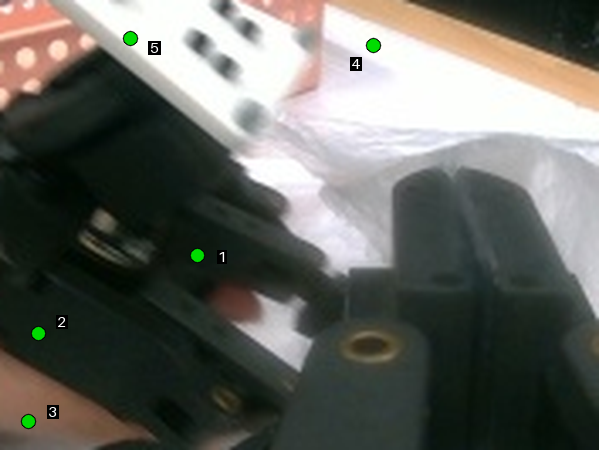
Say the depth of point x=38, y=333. It's 16.8 cm away.
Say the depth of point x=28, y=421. Looks like 19.2 cm.
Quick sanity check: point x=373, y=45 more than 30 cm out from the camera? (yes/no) Yes.
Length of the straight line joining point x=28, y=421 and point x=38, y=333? My estimate is 3.6 cm.
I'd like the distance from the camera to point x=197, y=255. I'd say 21.1 cm.
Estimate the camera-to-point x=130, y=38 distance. I'd estimate 13.1 cm.
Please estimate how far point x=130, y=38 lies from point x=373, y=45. 41.3 cm
